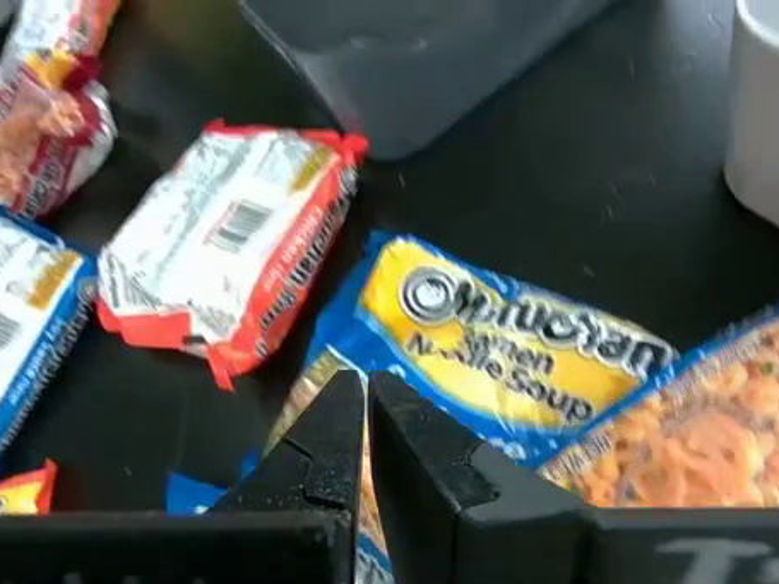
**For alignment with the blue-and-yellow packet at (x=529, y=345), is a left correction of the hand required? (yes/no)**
no

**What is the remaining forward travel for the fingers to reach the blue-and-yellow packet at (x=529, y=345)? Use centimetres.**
7.7 cm

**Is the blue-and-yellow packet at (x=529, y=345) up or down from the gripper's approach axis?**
down

